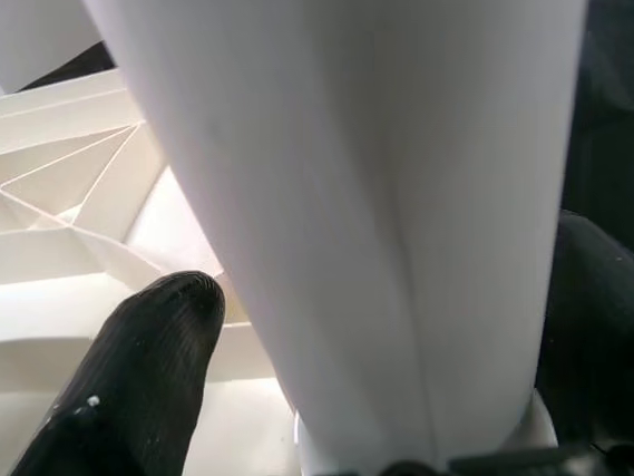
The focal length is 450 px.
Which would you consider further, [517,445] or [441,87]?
[517,445]

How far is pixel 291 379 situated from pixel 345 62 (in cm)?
4.8

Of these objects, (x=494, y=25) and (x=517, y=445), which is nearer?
(x=494, y=25)

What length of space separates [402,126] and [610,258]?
3.9 cm

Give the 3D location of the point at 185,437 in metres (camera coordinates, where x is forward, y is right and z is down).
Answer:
(0.075, -0.022, 0.033)

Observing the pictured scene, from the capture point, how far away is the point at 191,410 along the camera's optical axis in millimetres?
77

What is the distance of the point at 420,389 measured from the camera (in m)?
0.06

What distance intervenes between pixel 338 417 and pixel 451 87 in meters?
0.05

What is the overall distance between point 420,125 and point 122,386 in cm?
5.1

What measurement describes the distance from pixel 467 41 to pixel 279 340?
45 millimetres

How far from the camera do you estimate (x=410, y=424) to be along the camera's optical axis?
6.7 centimetres

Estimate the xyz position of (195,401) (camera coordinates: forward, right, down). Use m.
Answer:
(0.080, -0.021, 0.029)

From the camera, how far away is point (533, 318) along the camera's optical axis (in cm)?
6.5

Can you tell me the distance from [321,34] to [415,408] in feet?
0.17

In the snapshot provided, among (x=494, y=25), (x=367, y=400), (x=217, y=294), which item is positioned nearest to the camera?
(x=494, y=25)

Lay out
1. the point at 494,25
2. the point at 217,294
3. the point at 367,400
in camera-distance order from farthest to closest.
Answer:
the point at 217,294
the point at 367,400
the point at 494,25

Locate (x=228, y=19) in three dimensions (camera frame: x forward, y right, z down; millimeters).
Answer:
(44, -9, -22)

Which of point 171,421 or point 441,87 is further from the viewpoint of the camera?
point 171,421

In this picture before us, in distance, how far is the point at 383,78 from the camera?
46 mm

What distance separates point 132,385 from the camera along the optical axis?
0.06 m

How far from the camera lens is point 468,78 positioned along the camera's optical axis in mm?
47

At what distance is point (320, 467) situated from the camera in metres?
0.08

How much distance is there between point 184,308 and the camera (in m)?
0.08
